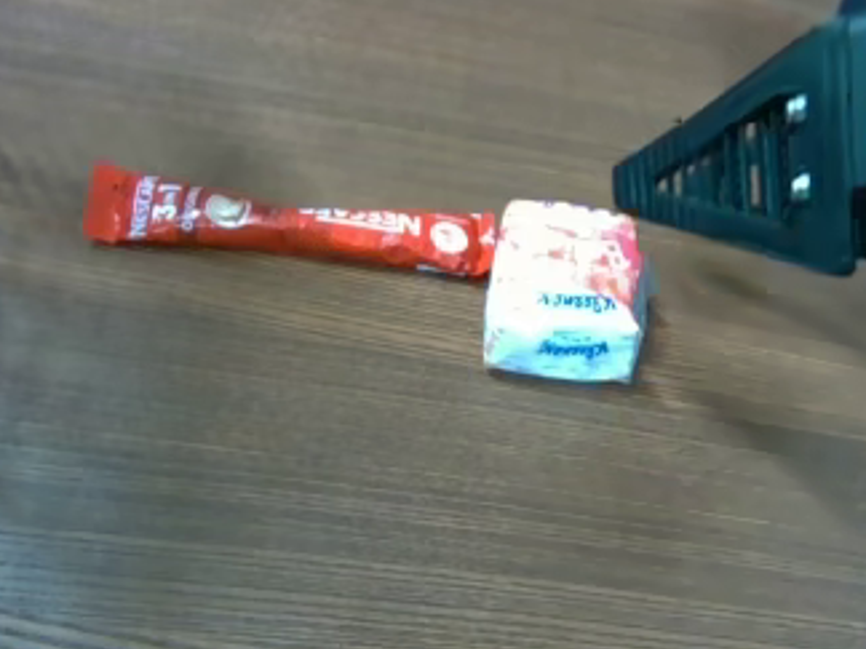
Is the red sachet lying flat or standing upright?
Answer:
It's lying flat on the table.
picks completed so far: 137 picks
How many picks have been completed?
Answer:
137 picks
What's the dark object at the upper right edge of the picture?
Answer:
A gripper finger
Guess how far the pack located at (565,292) is from the lens. [millimeters]
Answer:
302 mm
Width across the pack located at (565,292), please. [millimeters]
Answer:
59 mm
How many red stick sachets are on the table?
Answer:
There is one red stick sachet.
